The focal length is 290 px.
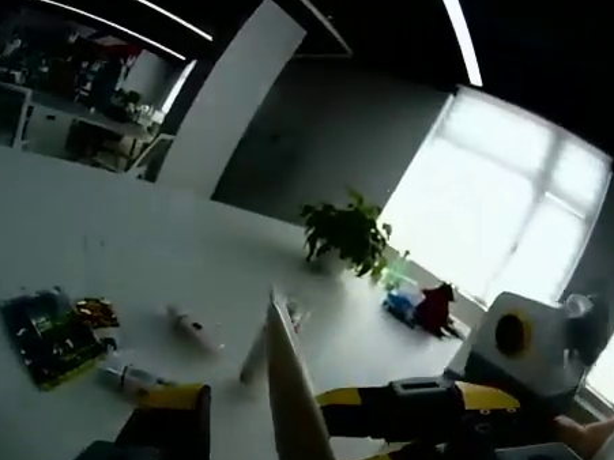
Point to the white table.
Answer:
(25, 230)

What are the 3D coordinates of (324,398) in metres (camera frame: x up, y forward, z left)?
(-0.094, 0.143, -0.009)

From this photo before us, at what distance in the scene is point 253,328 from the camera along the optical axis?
1.784ft

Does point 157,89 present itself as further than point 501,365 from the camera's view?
Yes

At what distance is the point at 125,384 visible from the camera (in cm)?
25.3

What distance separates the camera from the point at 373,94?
2.95 meters

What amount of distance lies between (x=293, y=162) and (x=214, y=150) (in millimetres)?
952

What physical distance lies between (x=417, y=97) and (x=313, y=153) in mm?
1320

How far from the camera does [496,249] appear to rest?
2.02m

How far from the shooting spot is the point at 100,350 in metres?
0.28

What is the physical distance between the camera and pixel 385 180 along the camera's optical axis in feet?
8.85

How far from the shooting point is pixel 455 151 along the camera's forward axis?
94.15 inches

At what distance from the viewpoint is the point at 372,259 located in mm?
1072

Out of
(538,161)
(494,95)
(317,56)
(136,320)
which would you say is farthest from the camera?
(317,56)

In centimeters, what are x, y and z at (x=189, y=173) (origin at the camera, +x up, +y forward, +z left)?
(61.7, 286.3, 125.0)

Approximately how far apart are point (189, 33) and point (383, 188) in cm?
517.7

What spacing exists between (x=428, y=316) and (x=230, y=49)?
2.86 metres

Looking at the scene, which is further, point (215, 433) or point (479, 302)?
point (479, 302)
